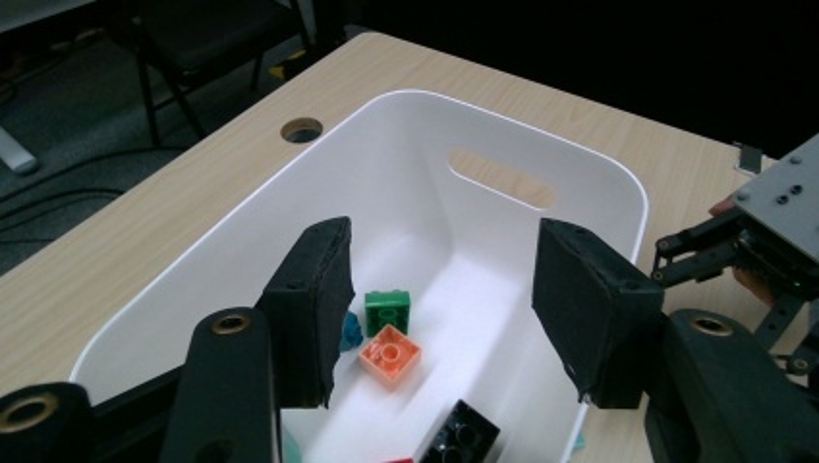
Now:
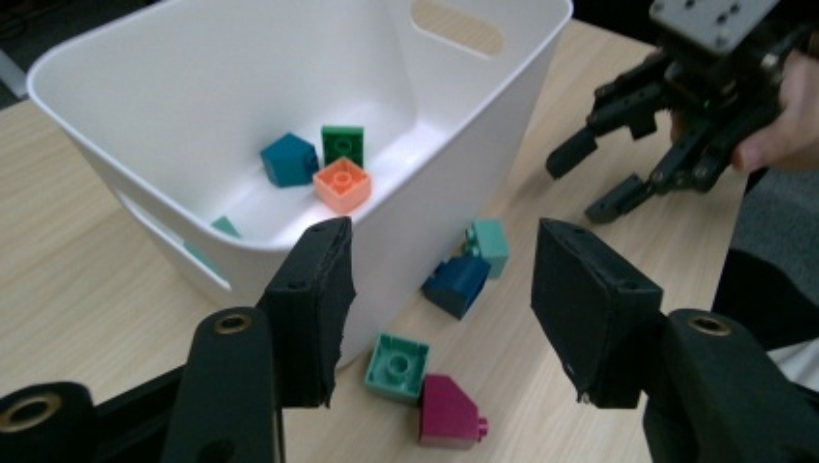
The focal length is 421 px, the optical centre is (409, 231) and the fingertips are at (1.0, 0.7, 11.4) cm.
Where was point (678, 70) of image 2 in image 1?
[752, 238]
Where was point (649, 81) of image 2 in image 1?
[720, 242]
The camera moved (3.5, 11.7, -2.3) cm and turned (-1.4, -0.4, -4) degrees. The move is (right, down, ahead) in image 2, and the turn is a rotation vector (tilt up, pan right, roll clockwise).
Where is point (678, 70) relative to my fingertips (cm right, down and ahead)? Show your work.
Same point in image 1: (752, 238)
Lens distortion: small
With the camera's turn undone = (752, 238) rotated by (1.4, 0.4, 4) degrees = (756, 252)
Shift in y = 252 - 70 = 182 px
Pixels from centre = 252 - 231 = 21 px
Depth = (focal length * move down - pixels from centre * move ahead) / shift = (421 * 11.7 - 21 * (-2.3)) / 182 = (4925.7 - (-48.3)) / 182 = 4974 / 182 = 27.3 cm
Right of the camera ≈ 17.7 cm
Down from the camera ≈ -10.7 cm
From the fingertips = (right, down, depth) - fingertips = (17.7, -10.7, 27.3) - (1.0, 0.7, 11.4) = (16.7, -11.4, 15.9) cm
Is that point where the fingertips would close? no
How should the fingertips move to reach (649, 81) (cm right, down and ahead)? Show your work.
Same point in image 1: (720, 242)
Lens distortion: small
With the camera's turn undone = (720, 242) rotated by (1.4, 0.4, 4) degrees = (723, 254)
Shift in y = 254 - 81 = 173 px
Pixels from centre = 254 - 231 = 23 px
Depth = (focal length * move down - pixels from centre * move ahead) / shift = (421 * 11.7 - 23 * (-2.3)) / 173 = (4925.7 - (-52.9)) / 173 = 4978.6 / 173 = 28.8 cm
Right of the camera ≈ 16.6 cm
Down from the camera ≈ -10.4 cm
From the fingertips = (right, down, depth) - fingertips = (16.6, -10.4, 28.8) - (1.0, 0.7, 11.4) = (15.6, -11.1, 17.4) cm
Is that point where the fingertips would close? no
